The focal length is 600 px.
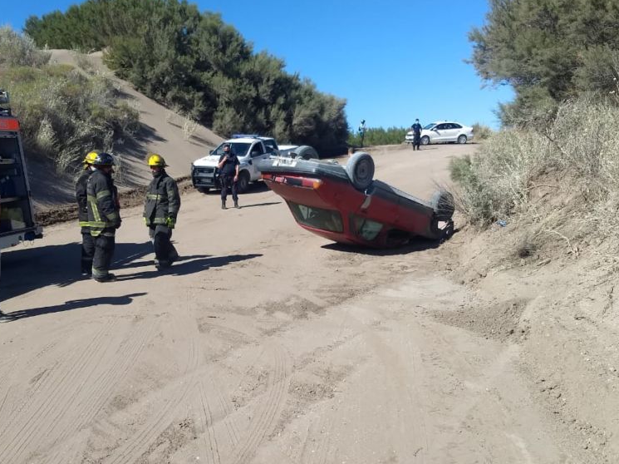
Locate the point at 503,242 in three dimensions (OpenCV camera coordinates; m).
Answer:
(2.80, 0.15, 8.67)

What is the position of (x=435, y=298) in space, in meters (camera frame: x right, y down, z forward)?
(1.62, 0.85, 7.72)

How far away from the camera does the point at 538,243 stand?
778 centimetres

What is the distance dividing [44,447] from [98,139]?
1991cm

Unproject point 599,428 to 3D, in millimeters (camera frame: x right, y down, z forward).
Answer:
(2036, 1379, 4182)

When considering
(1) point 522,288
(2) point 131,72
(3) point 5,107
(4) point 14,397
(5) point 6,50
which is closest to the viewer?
(4) point 14,397

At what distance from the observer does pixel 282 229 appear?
13351mm

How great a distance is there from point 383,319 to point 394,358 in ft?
3.97

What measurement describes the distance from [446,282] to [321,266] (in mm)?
2163

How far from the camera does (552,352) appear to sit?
5368 mm

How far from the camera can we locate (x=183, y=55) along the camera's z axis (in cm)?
3479

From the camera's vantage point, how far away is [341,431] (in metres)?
4.38

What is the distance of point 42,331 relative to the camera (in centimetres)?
658

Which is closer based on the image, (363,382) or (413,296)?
(363,382)

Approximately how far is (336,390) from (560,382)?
184 cm

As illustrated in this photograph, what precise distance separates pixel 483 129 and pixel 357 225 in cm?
1647

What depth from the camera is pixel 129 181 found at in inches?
846

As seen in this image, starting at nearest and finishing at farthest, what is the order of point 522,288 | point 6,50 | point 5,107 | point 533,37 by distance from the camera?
point 522,288
point 5,107
point 533,37
point 6,50

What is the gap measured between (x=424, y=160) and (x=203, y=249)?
19.0 m

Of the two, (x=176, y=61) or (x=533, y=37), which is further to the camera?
(x=176, y=61)

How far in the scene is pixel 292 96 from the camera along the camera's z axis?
3886 centimetres

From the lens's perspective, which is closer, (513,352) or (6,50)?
(513,352)

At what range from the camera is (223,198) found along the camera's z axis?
16608 mm
